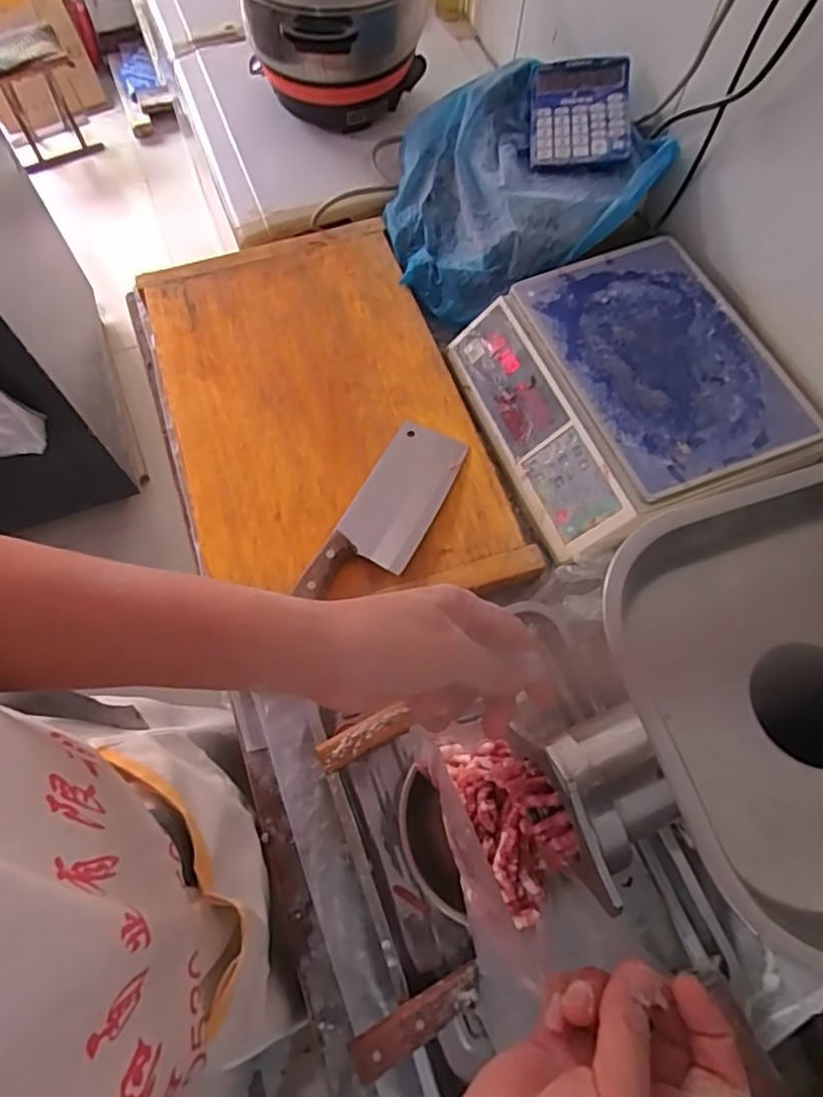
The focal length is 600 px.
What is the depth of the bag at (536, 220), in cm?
80.1
